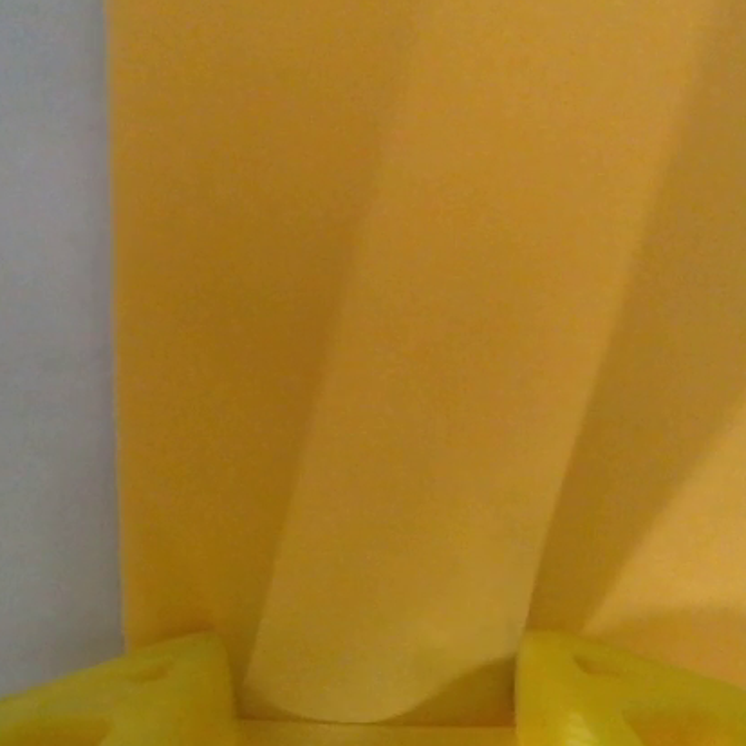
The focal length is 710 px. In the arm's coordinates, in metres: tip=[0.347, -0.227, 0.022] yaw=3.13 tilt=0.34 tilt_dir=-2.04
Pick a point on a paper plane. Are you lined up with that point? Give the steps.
Paper plane: at (504, 241)
Spot straight below the gripper: (372, 667)
Error right in the picture ≈ 0.016 m
Error up in the picture ≈ 0.055 m
Picture right, in the arm's axes = (cos(yaw), sin(yaw)) = (cos(3.13), sin(3.13)) = (-1.000, 0.012)
Picture up, in the arm's axes = (-sin(yaw), cos(yaw)) = (-0.012, -1.000)
Move = error right × picture right + error up × picture up = 0.016 × (-1.000, 0.012) + 0.055 × (-0.012, -1.000) = (-0.017, -0.055) m
Goal = tip + move = (0.347, -0.227) + (-0.017, -0.055) = (0.330, -0.282) m
Distance to move = √((-0.017)² + (-0.055)²) = 0.058 m
Lined up (within 0.02 m)? 0.058 ≥ 0.02, so no
